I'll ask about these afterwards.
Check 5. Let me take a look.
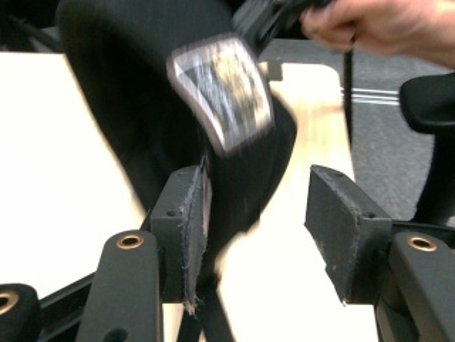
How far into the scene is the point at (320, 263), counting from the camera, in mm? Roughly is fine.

Around 267 millimetres.

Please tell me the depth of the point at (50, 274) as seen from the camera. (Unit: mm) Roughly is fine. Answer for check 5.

Around 265 millimetres.

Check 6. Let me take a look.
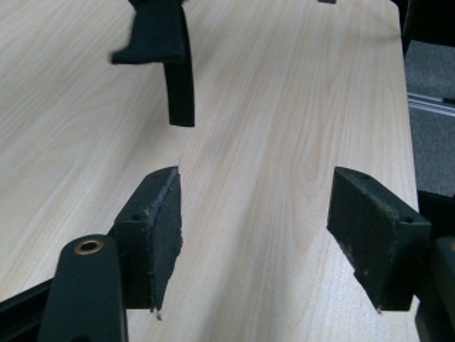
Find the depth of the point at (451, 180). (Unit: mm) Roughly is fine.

Around 1048 millimetres.

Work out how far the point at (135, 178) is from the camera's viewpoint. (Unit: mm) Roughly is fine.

Around 208 millimetres.

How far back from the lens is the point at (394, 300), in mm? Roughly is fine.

Around 74 millimetres.

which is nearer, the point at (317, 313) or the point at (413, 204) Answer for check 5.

The point at (317, 313).

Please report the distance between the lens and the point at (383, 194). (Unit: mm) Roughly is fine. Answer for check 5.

Around 1078 millimetres.

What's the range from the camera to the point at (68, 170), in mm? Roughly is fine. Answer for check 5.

Around 330 millimetres.

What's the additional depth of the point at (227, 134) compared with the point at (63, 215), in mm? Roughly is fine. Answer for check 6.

Around 45 millimetres.

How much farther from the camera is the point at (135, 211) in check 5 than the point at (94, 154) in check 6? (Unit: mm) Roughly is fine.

80 millimetres.

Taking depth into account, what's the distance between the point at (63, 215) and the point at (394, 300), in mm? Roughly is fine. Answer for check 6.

Around 183 millimetres.

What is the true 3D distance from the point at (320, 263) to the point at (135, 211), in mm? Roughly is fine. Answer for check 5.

Around 177 millimetres.

